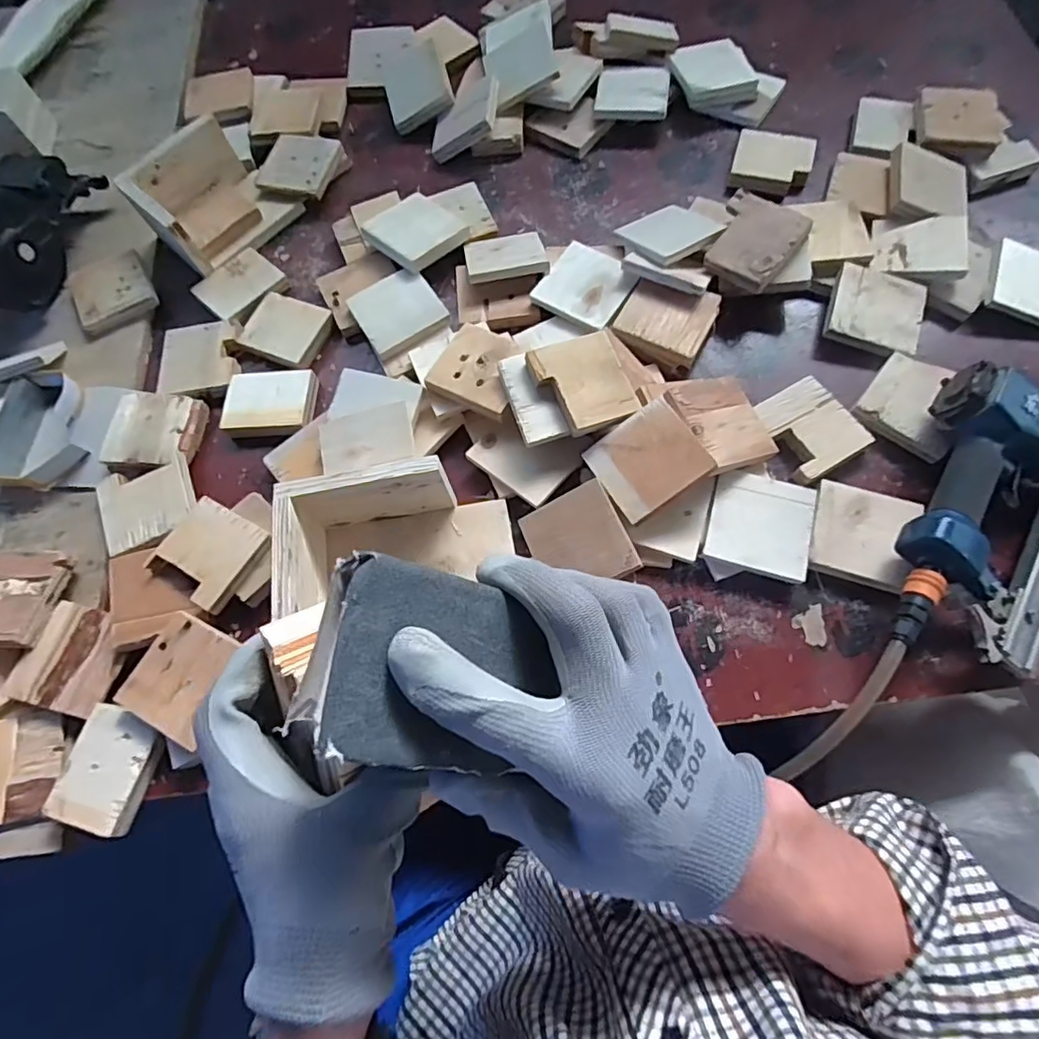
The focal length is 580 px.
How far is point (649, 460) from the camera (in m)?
0.517
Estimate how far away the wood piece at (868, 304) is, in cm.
60.7
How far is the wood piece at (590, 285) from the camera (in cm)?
62.9
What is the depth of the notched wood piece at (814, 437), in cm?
56.3
